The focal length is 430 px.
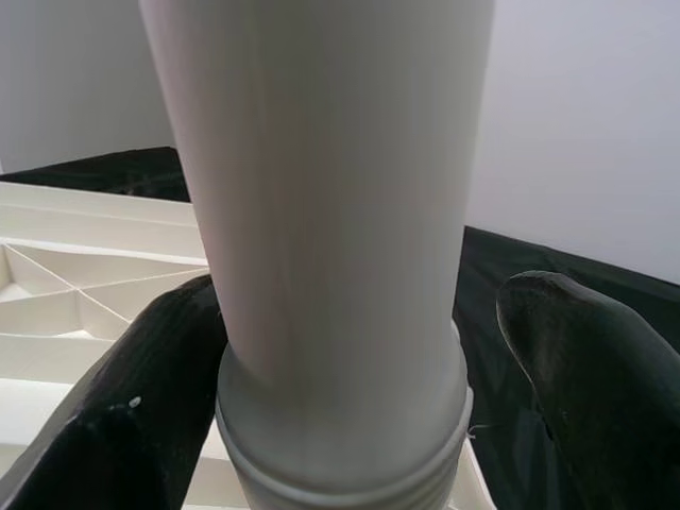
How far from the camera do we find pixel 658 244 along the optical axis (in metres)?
0.483

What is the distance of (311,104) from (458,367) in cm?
5.5

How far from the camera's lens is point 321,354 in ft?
0.194

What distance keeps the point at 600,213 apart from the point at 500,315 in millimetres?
490

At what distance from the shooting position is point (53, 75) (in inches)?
31.13

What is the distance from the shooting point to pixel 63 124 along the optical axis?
822 mm

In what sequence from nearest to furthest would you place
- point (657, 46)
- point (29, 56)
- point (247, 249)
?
point (247, 249)
point (657, 46)
point (29, 56)

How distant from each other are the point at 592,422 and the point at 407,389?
2.9cm

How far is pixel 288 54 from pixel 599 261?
57.5 centimetres

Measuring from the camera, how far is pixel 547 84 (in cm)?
48.1

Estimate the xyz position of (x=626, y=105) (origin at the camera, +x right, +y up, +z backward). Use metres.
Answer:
(0.309, 0.150, -0.455)

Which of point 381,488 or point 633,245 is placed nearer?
point 381,488

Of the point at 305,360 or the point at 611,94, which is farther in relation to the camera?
the point at 611,94

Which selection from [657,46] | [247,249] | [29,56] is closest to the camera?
[247,249]

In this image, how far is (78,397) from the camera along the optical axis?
0.059 metres

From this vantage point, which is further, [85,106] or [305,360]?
[85,106]

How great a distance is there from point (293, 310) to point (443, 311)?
2.7cm

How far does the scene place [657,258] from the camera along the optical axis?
1.602 ft

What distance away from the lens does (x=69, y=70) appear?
2.612 feet

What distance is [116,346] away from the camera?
2.60 inches

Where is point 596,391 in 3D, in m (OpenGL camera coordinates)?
(0.040, -0.022, -0.065)

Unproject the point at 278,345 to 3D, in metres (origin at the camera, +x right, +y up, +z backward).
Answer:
(-0.008, -0.014, -0.060)
